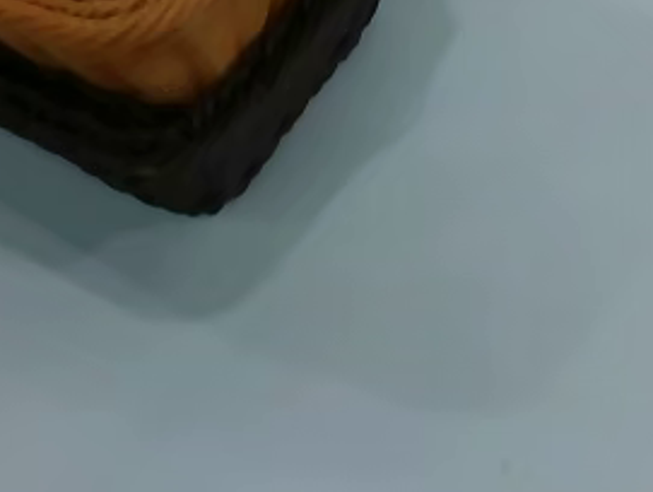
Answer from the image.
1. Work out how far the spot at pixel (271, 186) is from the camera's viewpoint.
The spot at pixel (271, 186) is at a depth of 22.2 inches.
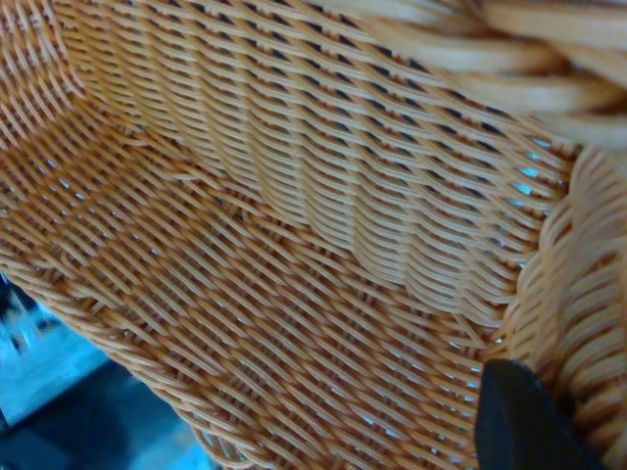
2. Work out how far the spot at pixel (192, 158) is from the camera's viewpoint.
The spot at pixel (192, 158) is at a depth of 12.9 inches.
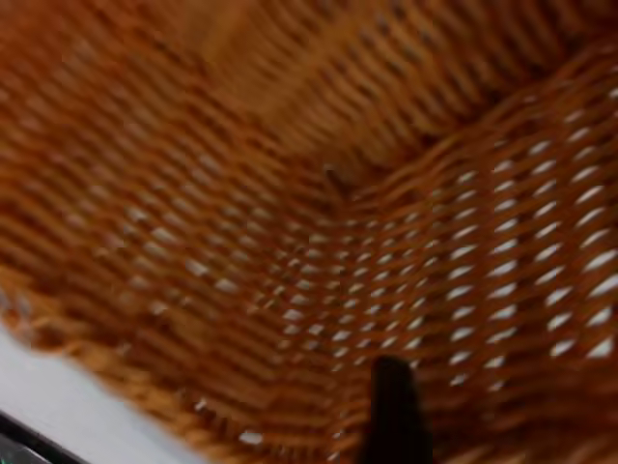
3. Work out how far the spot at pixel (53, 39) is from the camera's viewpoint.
The spot at pixel (53, 39) is at a depth of 6.7 inches.
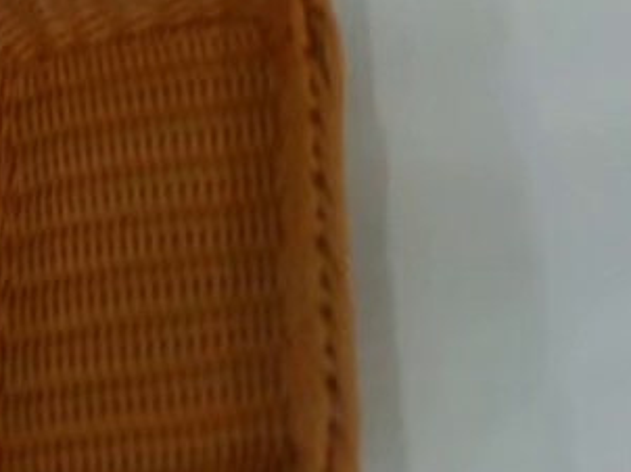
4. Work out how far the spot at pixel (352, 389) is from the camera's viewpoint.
The spot at pixel (352, 389) is at a depth of 15.7 inches.
